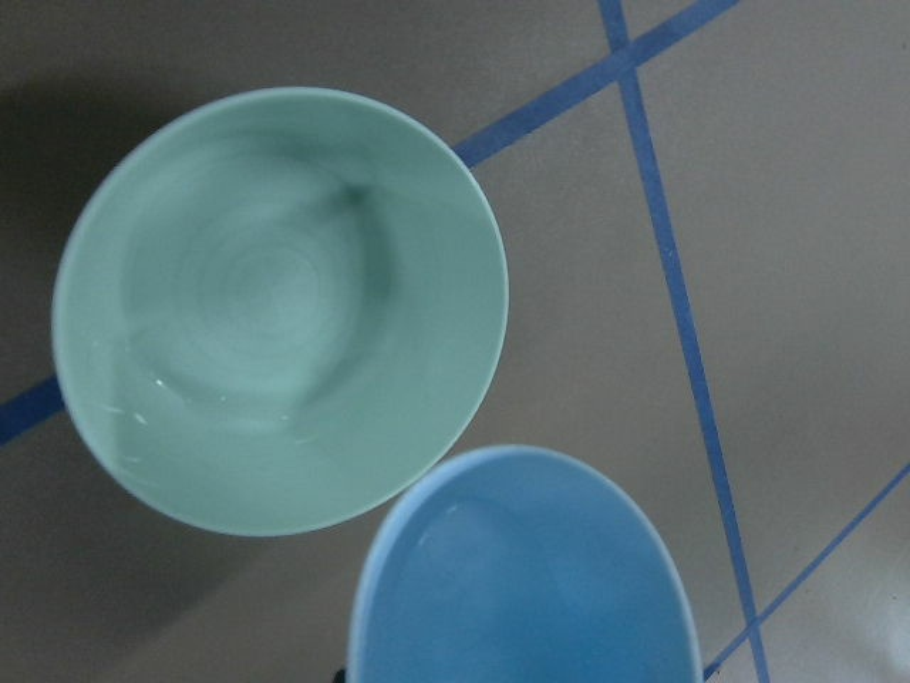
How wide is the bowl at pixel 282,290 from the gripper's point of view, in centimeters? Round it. Roughly 12 centimeters.
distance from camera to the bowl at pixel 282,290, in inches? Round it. Roughly 8 inches.
